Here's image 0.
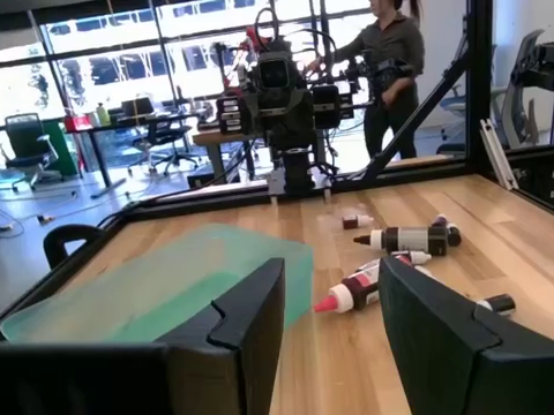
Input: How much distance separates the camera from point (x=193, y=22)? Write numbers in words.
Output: Three hundred ninety-four centimetres
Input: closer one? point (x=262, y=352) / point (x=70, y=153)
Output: Point (x=262, y=352)
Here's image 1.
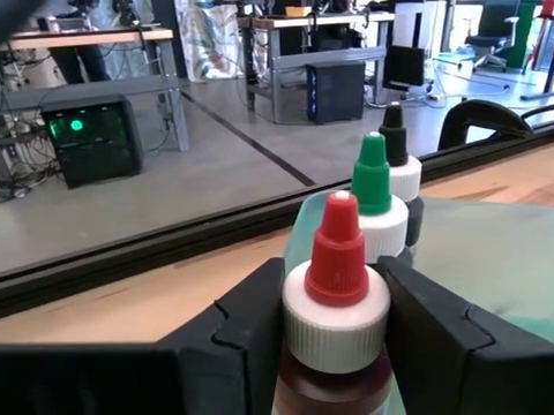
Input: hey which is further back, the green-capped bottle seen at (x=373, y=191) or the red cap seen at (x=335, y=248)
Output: The green-capped bottle
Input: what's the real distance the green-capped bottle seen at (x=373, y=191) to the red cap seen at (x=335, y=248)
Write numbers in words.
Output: Five centimetres
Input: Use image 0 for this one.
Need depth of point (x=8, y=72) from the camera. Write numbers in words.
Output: Four hundred fourteen centimetres
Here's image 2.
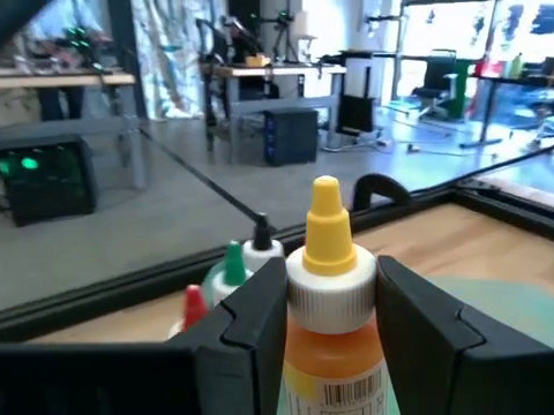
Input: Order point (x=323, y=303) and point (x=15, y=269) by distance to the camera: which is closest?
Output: Point (x=323, y=303)
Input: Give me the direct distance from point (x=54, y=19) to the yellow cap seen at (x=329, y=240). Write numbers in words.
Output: Four hundred two centimetres
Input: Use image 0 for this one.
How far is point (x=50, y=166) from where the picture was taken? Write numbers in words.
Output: Four hundred forty-five centimetres
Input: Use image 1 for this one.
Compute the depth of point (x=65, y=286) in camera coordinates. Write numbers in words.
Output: Twenty-four centimetres
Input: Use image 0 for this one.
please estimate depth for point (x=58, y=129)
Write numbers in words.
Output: Four hundred thirty-three centimetres
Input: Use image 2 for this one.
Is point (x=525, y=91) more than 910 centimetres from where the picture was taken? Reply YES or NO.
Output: NO
